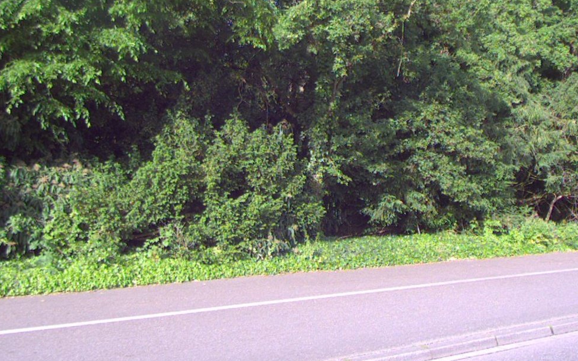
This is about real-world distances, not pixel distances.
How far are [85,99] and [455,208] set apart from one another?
9.80 metres

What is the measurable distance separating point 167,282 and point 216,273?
0.84 metres

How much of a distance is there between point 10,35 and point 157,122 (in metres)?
3.01

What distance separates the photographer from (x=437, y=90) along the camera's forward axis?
46.6ft

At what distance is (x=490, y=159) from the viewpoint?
49.0 feet

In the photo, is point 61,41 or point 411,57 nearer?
point 61,41

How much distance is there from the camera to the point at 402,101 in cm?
1457

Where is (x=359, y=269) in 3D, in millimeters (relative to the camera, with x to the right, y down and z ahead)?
(1264, 1548, 10726)

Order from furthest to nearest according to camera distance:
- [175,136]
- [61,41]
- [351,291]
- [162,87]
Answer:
[162,87] → [175,136] → [61,41] → [351,291]

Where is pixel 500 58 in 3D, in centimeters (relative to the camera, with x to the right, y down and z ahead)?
(589, -328, 1676)

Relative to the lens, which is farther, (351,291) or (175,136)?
(175,136)

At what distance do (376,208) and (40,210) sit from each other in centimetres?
816

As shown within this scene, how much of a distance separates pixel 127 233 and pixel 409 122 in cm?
715

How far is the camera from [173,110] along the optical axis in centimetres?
1025

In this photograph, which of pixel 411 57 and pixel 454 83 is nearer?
pixel 411 57

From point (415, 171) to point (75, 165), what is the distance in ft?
26.9

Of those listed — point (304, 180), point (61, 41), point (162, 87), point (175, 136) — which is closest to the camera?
point (61, 41)

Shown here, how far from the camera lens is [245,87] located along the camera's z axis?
1288 cm

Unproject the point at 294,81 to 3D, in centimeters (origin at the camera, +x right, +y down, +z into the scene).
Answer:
(11, -248, 1525)

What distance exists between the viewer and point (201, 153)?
414 inches

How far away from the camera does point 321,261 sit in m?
10.7

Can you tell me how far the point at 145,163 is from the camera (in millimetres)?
9641

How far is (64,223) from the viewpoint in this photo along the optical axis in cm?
918
